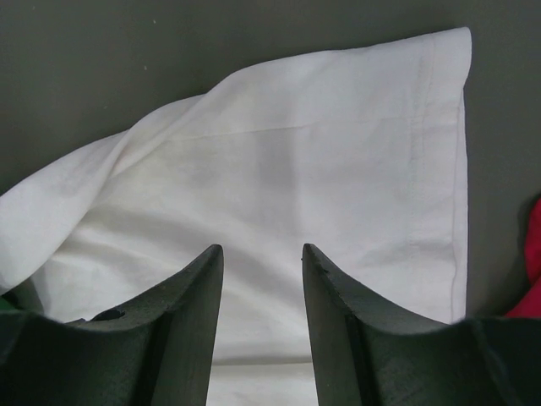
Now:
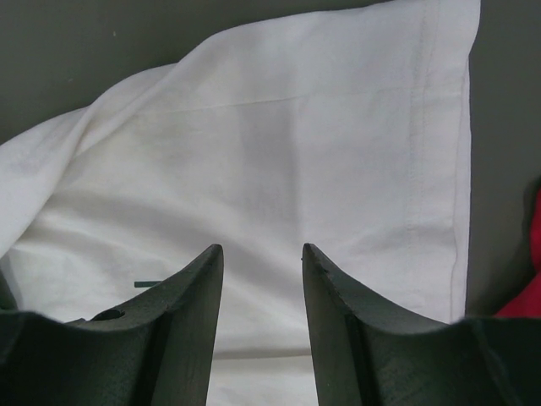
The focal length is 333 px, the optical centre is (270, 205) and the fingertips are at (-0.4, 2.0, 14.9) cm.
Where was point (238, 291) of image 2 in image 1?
[250, 300]
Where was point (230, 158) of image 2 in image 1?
[247, 179]
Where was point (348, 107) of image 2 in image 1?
[354, 134]
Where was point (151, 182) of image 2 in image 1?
[176, 200]
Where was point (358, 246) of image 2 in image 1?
[364, 260]
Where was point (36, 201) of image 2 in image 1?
[73, 218]
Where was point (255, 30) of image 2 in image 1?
[271, 67]
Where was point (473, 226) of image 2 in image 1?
[471, 242]
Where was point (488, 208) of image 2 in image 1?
[484, 226]
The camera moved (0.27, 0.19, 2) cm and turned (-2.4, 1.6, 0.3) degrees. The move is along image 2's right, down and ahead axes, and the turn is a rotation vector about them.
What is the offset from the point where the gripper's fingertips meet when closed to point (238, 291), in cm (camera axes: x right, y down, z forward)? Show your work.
In image 1: (250, 300)
Lens distortion: small
With the camera's turn undone = (250, 300) rotated by (2.4, -1.6, -0.3) degrees = (241, 285)
Disparity in y = 285 - 291 = -6 px, too small to triangulate
Depth by eye ≈ 21.8 cm
Right of the camera = (x - centre x) × depth / focal length = (238 - 270) × 21.8 / 333 = -2.1 cm
Down from the camera = (y - centre y) × depth / focal length = (291 - 205) × 21.8 / 333 = 5.6 cm
Offset = (right, down, depth) - fingertips = (-2.1, 5.6, 21.8) - (-0.4, 2.0, 14.9) = (-1.7, 3.6, 6.9) cm
Is that point where the fingertips would close? no
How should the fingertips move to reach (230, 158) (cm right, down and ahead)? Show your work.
In image 1: (247, 179)
Lens distortion: small
With the camera's turn undone = (247, 179) rotated by (2.4, -1.6, -0.3) degrees = (237, 165)
Disparity in x = 237 - 230 = 7 px, too small to triangulate
Depth by eye ≈ 19.7 cm
Right of the camera = (x - centre x) × depth / focal length = (230 - 270) × 19.7 / 333 = -2.4 cm
Down from the camera = (y - centre y) × depth / focal length = (158 - 205) × 19.7 / 333 = -2.8 cm
Offset = (right, down, depth) - fingertips = (-2.4, -2.8, 19.7) - (-0.4, 2.0, 14.9) = (-2.0, -4.8, 4.8) cm
Is that point where the fingertips would close? no
